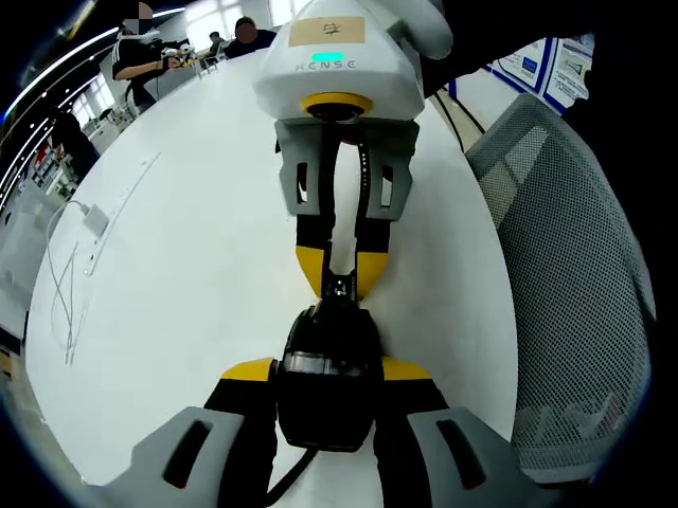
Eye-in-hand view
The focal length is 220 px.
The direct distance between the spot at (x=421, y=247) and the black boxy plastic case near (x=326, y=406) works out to 0.17 meters.
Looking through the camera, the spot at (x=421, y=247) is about 0.21 meters away.
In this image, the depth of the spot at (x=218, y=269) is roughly 0.20 meters.
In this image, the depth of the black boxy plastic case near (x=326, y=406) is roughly 0.07 meters.
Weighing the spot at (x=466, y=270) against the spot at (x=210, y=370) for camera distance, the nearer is the spot at (x=210, y=370).
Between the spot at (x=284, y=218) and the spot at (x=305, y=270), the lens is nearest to the spot at (x=305, y=270).
